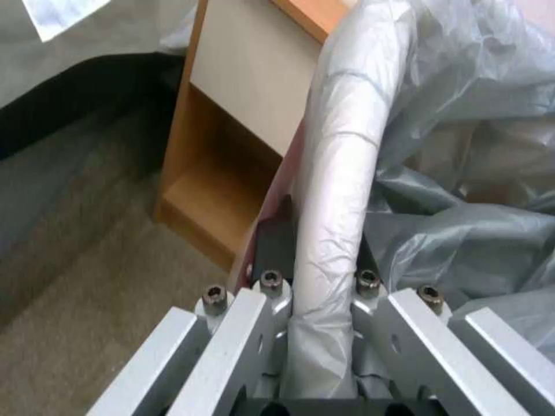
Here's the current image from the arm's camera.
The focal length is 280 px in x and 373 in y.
Judging from the image, how far is the spot at (28,99) from the spot at (125,240) in m?
0.325
Estimate how far the spot at (243,94) lies from the spot at (128,283) in the physical scene. Measure in m.
0.337
Is the spot at (125,240) less than 0.2 m away from where the picture was taken? (Y/N)
N
How far away does the spot at (28,99) sit from the point where this was shot in m?
0.270
